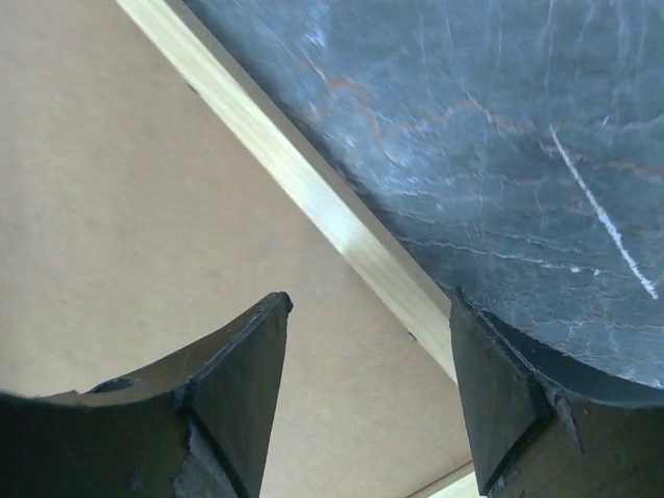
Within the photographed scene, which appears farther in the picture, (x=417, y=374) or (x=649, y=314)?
(x=417, y=374)

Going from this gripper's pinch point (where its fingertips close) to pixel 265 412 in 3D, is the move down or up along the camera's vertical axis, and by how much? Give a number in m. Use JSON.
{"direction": "down", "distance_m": 0.025}

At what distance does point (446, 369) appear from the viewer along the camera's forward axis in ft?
0.563

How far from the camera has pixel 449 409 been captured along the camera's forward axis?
185 millimetres

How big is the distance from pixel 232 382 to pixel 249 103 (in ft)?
0.378

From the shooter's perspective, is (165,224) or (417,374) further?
(165,224)

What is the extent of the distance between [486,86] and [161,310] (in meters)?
0.179

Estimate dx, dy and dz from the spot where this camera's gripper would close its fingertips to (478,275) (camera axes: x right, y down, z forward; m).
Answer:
(0.044, -0.007, 0.019)

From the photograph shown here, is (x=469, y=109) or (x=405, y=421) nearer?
(x=469, y=109)

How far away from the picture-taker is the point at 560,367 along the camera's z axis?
0.079m

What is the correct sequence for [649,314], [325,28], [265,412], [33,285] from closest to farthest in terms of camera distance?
[265,412]
[649,314]
[325,28]
[33,285]

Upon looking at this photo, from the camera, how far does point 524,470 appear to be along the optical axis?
74 mm

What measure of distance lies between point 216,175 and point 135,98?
0.051 meters

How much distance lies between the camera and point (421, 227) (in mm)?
172

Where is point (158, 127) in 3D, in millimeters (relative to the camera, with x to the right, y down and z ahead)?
(-76, -54, 204)

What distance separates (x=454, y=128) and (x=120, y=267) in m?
0.174

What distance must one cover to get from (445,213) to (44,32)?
20.1 centimetres

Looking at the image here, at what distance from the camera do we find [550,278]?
0.157 meters

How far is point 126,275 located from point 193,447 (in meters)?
0.178

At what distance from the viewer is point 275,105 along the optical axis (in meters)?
0.182

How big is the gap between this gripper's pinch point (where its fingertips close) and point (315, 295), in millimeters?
48

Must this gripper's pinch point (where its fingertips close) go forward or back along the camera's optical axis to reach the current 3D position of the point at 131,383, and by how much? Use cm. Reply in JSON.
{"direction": "back", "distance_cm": 7.2}

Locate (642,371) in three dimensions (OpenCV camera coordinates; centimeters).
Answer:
(11.3, 4.5, 15.2)

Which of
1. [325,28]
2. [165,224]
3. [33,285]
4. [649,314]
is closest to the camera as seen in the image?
[649,314]

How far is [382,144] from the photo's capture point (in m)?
0.170

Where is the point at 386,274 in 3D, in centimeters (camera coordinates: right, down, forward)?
(2.1, 1.0, 17.3)

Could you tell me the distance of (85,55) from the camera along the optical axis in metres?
0.211
